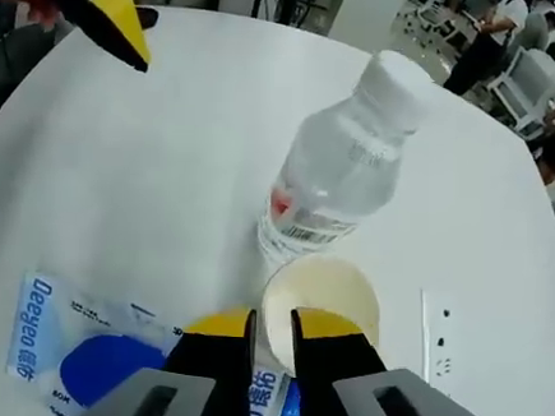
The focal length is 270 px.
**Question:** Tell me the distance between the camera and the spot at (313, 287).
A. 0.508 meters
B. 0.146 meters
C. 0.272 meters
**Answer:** B

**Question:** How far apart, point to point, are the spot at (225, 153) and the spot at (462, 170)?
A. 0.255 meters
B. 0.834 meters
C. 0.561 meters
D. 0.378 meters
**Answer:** D

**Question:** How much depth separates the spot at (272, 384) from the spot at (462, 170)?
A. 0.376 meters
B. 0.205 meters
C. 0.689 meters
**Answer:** B

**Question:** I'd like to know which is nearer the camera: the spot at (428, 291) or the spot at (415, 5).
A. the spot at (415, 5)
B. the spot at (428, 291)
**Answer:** B

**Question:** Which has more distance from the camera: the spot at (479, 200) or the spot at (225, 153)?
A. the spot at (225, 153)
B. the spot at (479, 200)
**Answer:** B

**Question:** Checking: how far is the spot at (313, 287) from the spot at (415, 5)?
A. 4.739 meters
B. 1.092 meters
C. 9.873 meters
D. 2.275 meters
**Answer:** A

